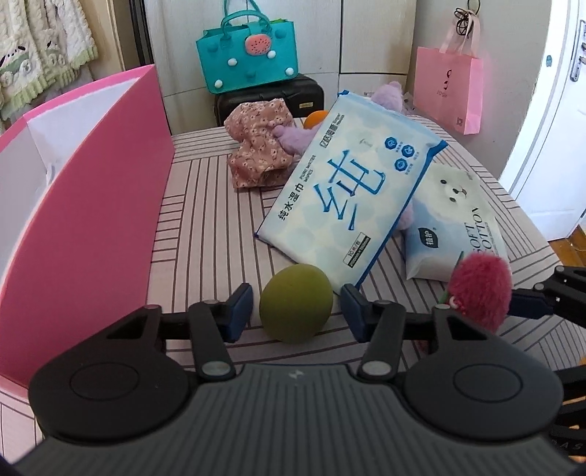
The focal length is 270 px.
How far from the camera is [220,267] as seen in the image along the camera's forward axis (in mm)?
187

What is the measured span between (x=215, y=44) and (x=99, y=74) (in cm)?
59.6

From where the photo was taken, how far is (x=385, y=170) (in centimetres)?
15.7

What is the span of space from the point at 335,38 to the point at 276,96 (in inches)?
15.34

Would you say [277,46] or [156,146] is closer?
[156,146]

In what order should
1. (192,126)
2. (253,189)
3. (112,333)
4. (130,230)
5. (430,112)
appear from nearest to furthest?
(112,333) → (130,230) → (253,189) → (430,112) → (192,126)

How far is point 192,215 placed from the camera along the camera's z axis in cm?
22.1

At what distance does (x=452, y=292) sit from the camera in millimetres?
124

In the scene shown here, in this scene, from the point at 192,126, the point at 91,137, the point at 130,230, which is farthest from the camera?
the point at 192,126

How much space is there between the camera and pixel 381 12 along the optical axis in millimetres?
796

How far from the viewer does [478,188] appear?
21.8 cm

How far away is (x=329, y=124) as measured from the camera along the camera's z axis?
0.175 meters

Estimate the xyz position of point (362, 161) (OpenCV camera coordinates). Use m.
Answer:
(0.042, -0.040, 0.164)

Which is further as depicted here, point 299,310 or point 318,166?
point 318,166

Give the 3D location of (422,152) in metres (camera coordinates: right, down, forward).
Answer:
(0.076, -0.044, 0.147)

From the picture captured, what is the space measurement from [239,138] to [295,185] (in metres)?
0.095

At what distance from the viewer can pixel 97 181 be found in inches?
4.64

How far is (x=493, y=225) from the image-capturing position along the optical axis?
189mm

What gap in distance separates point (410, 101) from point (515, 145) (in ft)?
1.818

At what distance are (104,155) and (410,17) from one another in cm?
123.7

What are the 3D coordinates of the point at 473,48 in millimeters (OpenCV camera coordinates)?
(577, -573, 596)

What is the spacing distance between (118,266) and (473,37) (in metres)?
1.023

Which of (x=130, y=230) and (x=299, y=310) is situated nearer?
(x=299, y=310)
